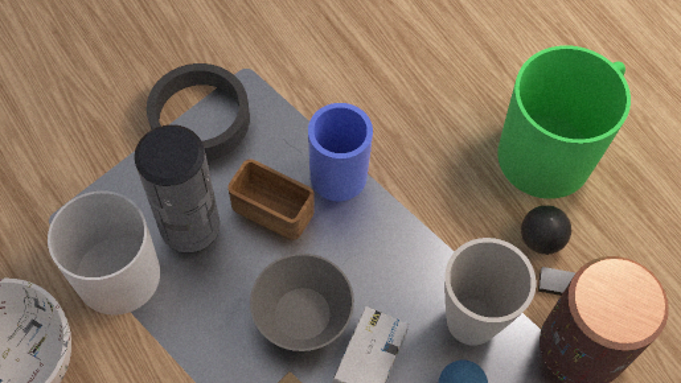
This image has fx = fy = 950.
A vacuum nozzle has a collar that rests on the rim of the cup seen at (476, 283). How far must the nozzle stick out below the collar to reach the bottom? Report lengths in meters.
0.090 meters.
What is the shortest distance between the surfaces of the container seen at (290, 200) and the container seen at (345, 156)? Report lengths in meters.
0.013 meters.
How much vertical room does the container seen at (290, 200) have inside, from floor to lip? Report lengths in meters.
0.033 meters.
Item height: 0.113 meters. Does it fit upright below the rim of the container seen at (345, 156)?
No.
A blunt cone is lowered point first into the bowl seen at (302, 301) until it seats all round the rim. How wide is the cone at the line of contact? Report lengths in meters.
0.081 meters.
